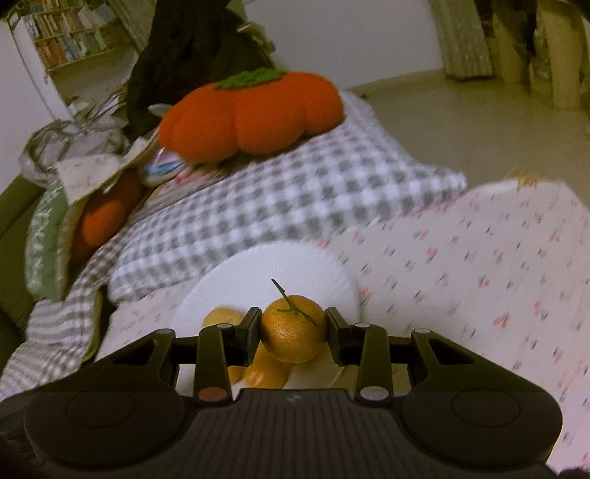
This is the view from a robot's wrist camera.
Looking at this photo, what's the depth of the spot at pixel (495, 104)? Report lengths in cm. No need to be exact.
111 cm, roughly.
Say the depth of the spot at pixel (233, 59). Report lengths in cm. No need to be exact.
It's roughly 77 cm from the lens.
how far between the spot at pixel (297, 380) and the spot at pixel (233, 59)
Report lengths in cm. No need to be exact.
98 cm or so.
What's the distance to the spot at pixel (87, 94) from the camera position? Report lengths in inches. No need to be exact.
About 47 in from the camera.
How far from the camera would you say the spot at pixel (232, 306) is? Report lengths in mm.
Looks like 303 mm.
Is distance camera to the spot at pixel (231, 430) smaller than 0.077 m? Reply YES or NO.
YES
